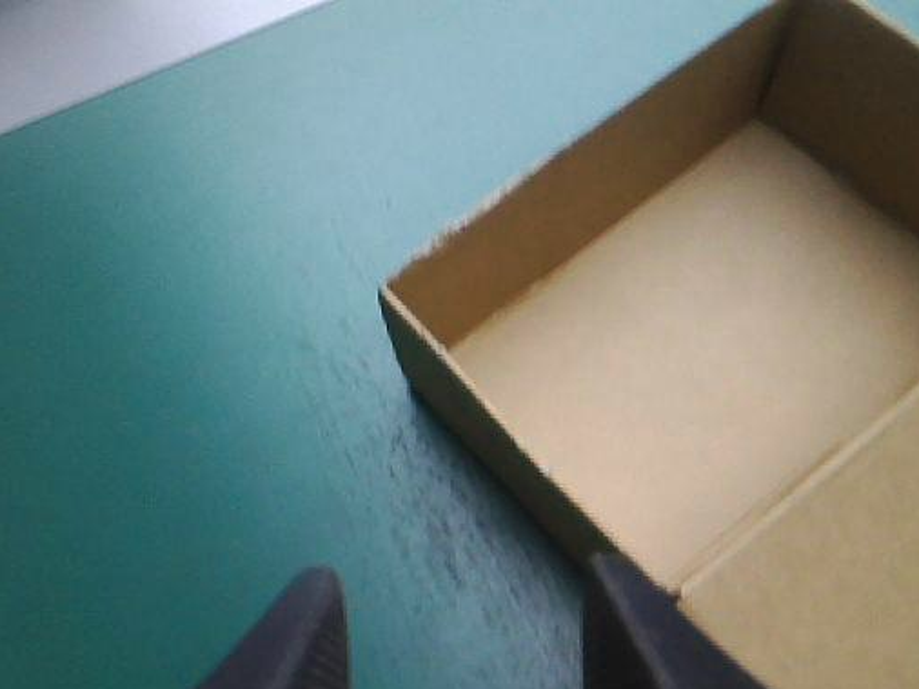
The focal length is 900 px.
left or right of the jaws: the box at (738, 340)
right
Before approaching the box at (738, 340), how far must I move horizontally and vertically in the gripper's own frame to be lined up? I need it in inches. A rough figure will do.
6 in right, then 3 in down
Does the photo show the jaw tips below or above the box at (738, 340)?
below
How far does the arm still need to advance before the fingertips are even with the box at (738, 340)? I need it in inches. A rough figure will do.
about 14 in
